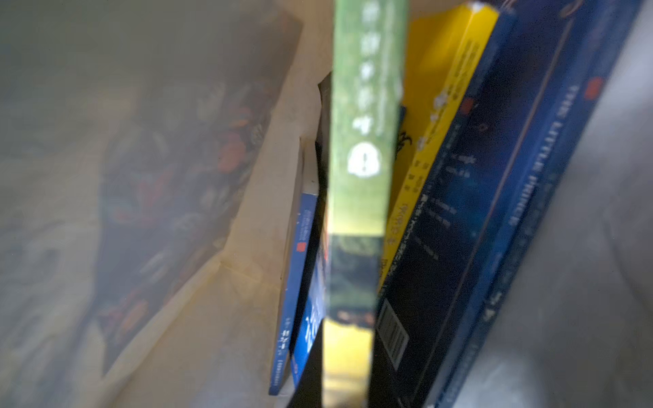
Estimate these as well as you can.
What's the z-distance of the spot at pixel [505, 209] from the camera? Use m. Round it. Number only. 0.09
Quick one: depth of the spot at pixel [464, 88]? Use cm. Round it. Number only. 10
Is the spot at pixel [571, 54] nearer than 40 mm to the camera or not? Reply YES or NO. NO.
